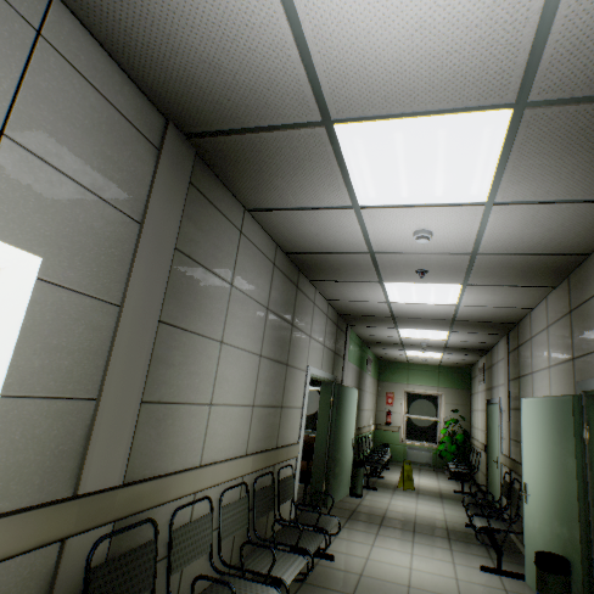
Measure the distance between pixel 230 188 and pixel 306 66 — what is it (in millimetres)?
1387

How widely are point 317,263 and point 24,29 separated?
11.0ft

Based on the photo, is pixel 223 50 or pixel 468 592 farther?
pixel 468 592

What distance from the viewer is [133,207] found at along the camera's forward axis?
7.25ft

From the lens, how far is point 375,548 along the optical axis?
16.4 ft

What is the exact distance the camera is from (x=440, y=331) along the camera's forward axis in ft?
24.7

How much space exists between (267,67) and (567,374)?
4.06 metres

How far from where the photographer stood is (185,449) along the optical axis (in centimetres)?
278

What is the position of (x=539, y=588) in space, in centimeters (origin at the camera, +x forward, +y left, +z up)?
(332, -212, -254)

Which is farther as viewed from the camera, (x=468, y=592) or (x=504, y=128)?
(x=468, y=592)

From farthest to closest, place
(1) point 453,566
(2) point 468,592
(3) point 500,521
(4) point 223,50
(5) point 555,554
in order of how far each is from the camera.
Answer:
(3) point 500,521, (1) point 453,566, (2) point 468,592, (5) point 555,554, (4) point 223,50

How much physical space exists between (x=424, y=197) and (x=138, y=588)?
10.0ft

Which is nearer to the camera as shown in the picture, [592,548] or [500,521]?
[592,548]

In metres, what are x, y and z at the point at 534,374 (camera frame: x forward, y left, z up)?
(5.13, -3.22, -1.04)

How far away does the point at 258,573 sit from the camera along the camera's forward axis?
2.91m

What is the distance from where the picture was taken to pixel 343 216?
3.33m

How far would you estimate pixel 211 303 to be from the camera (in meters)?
3.02

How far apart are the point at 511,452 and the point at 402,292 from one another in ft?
11.6

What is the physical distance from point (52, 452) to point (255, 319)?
2.14m

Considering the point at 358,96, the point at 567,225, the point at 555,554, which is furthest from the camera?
the point at 555,554

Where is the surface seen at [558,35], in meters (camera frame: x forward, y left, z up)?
(1.54, -1.07, 1.07)

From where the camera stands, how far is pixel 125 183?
2152 millimetres

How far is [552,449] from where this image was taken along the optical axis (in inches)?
152
